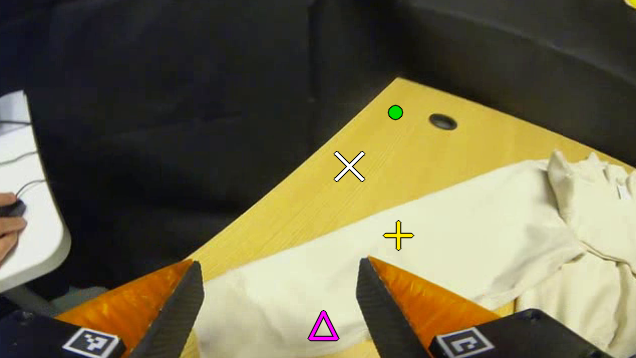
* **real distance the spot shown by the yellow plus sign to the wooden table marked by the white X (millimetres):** 146
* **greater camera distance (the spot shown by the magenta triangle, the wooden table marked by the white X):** wooden table marked by the white X
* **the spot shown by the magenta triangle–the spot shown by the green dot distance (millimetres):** 458
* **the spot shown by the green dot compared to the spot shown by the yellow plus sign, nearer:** spot shown by the yellow plus sign
